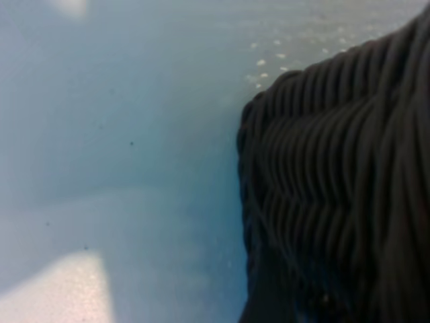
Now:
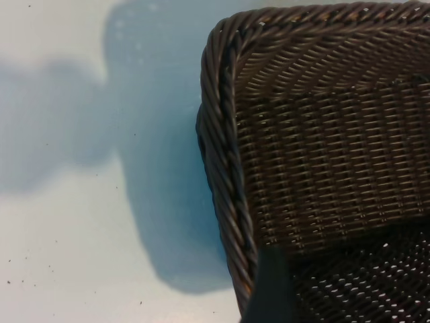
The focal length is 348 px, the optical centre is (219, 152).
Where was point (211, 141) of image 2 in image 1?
moved
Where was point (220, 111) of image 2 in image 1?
moved
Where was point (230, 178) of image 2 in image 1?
moved
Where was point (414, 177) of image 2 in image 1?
out of view
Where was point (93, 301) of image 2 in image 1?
out of view
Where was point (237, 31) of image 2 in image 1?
moved
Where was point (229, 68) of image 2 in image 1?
moved
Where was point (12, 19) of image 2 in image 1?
out of view
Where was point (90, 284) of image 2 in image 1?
out of view
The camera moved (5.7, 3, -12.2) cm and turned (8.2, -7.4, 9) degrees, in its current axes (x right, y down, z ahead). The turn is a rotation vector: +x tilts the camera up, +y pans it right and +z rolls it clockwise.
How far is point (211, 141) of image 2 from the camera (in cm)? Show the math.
Match in image 1: it moved, so can't triangulate
Depth ≈ 10.6 cm
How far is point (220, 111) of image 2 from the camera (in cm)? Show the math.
Match in image 1: it moved, so can't triangulate
Depth ≈ 10.4 cm
